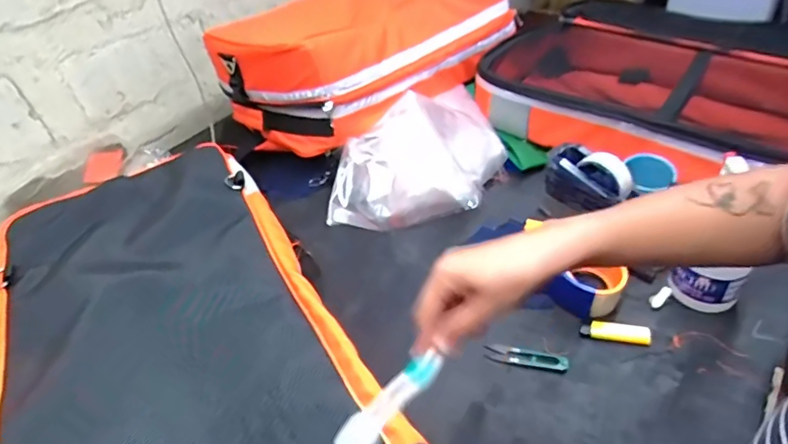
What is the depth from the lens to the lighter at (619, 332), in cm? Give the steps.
Edge pixels: (580, 328), (651, 337)
Real span across the view ≈ 9.1 cm
Span in pixels = √((651 - 580)² + (337 - 328)²) = 72 px
Focal length ≈ 470 px
Distance = focal length × real span / span in pixels = 470 × 9.1 / 72 = 59.4 cm
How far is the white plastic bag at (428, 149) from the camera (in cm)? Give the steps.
Edge pixels: (340, 157), (507, 157)
Real span across the view ≈ 29.4 cm
Span in pixels = 507 - 340 = 167 px
Distance = focal length × real span / span in pixels = 470 × 29.4 / 167 = 82.7 cm
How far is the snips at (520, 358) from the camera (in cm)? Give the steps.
Edge pixels: (484, 348), (568, 363)
Real span across the view ≈ 10.8 cm
Span in pixels = √((568 - 484)² + (363 - 348)²) = 85 px
Distance = focal length × real span / span in pixels = 470 × 10.8 / 85 = 59.7 cm
